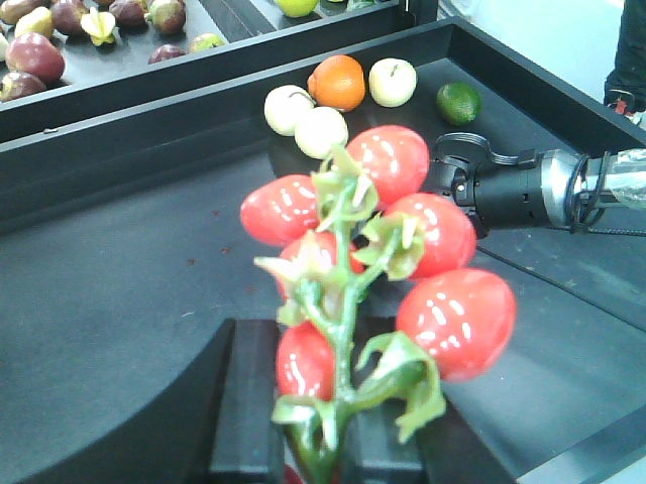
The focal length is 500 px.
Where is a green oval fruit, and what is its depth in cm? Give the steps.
Pixel: (458, 98)
Endpoints: (449, 82), (469, 122)
Size in the image = √((469 − 449)² + (122 − 82)²) = 45 px
Actual size ≈ 7.6 cm
Depth = focal length × actual size / size in the image = 500 × 7.6 / 45 = 84.4 cm
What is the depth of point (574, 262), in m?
0.626
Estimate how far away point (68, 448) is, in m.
0.510
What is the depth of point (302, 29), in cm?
95.6
